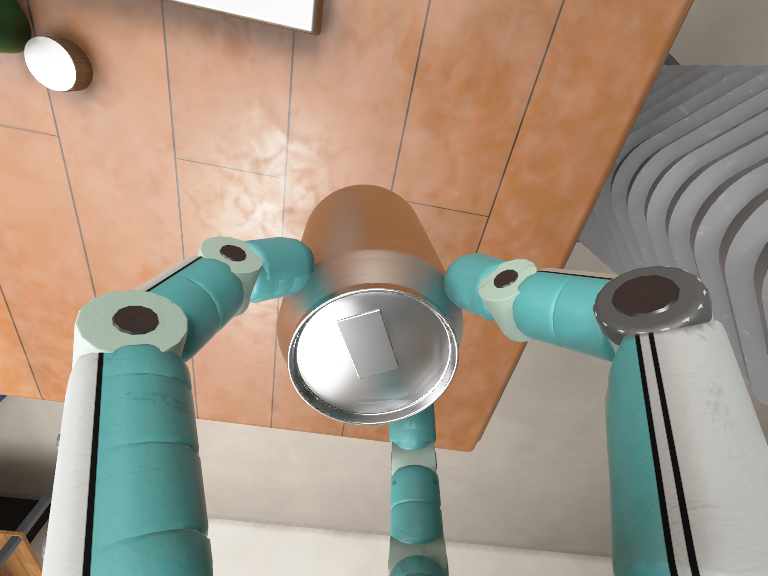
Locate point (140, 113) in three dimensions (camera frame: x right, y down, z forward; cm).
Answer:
(-29.4, -21.1, 46.1)

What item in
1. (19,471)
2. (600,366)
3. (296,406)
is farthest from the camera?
(19,471)

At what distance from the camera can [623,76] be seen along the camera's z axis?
1.449 ft

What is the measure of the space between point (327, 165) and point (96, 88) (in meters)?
0.279

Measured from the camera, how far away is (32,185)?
50.5 centimetres

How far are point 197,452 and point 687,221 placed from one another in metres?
0.611

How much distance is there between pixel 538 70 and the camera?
0.438 meters

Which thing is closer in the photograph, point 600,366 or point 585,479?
point 600,366

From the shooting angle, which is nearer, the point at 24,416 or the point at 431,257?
the point at 431,257

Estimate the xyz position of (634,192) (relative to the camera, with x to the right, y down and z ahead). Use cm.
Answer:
(38.3, -14.6, 58.3)

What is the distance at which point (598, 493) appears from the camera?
2.323 meters

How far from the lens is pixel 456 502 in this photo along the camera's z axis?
7.773 ft

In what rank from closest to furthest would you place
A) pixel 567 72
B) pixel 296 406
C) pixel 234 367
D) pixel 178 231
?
1. pixel 567 72
2. pixel 178 231
3. pixel 234 367
4. pixel 296 406

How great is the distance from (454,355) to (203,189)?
1.612 feet

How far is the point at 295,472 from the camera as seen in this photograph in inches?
87.03

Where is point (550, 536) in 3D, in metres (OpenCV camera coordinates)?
(1.126, 1.680, 2.577)

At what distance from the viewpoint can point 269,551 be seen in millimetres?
2356

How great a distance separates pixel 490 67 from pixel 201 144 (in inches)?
14.23

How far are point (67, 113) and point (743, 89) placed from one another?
915 mm

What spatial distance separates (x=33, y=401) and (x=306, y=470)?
4.678 ft

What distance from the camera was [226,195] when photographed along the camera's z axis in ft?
1.681

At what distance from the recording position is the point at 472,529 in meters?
2.530

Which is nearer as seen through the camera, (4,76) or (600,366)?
(4,76)
